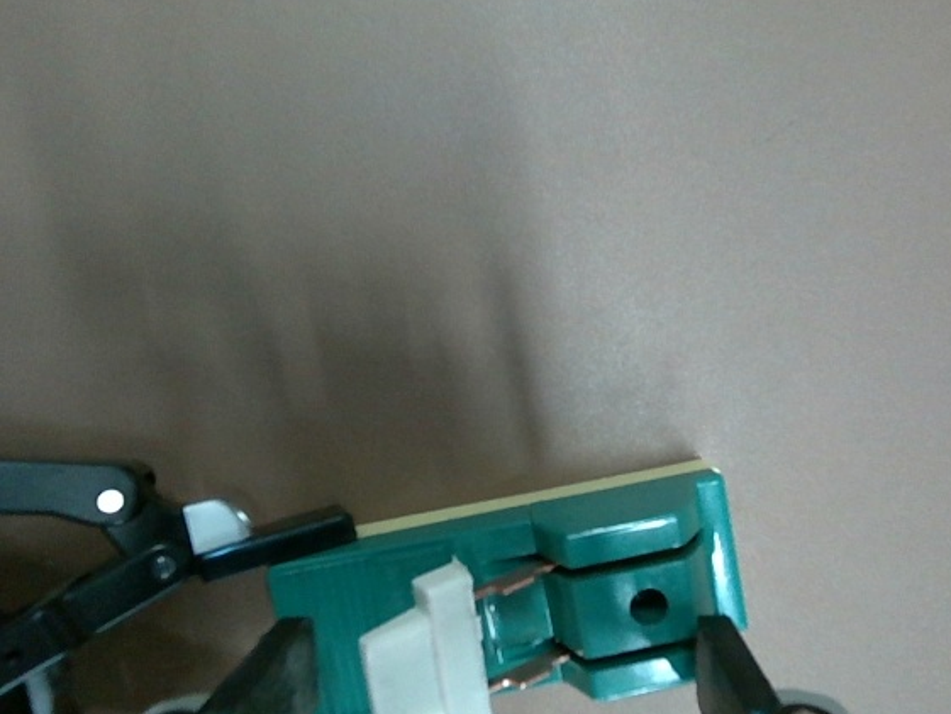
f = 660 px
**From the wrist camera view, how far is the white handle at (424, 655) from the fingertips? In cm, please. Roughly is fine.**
3

